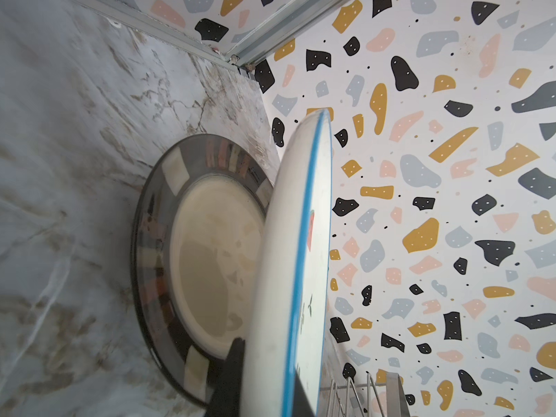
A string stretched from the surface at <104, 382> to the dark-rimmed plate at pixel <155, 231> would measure 8.4 cm.
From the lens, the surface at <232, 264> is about 22.3 cm away.
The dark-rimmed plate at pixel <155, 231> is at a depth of 14.4 cm.
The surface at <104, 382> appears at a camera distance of 11.9 cm.
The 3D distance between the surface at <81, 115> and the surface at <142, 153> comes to 4.2 cm.
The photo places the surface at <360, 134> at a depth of 40.4 cm.
